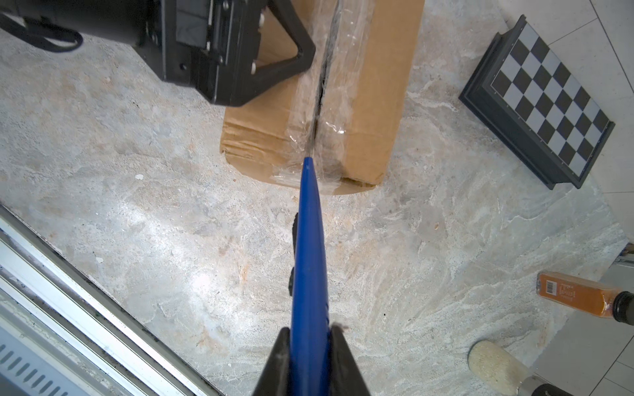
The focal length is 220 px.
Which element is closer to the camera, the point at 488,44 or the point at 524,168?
the point at 488,44

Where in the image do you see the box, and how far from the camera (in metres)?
[374,86], 0.169 metres

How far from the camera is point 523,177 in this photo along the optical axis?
398 millimetres

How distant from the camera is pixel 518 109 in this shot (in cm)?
34.2

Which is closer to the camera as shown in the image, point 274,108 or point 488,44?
point 274,108

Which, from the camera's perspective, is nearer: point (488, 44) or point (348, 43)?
point (348, 43)

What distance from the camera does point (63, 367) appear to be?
0.278 meters

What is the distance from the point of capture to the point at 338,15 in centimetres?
16.4

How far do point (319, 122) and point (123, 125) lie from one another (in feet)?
0.878

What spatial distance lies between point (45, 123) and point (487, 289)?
686mm

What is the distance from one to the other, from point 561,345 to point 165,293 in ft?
2.382

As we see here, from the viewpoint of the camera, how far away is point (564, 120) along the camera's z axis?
359 millimetres

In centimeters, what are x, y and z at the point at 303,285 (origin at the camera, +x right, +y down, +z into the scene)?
(-0.1, 2.4, 7.9)

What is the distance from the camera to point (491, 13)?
0.366m

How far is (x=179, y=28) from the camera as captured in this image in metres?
0.107

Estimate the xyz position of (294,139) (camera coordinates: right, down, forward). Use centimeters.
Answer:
(-0.9, -5.1, 16.4)

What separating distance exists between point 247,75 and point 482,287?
482 mm

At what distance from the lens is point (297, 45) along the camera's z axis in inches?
5.93
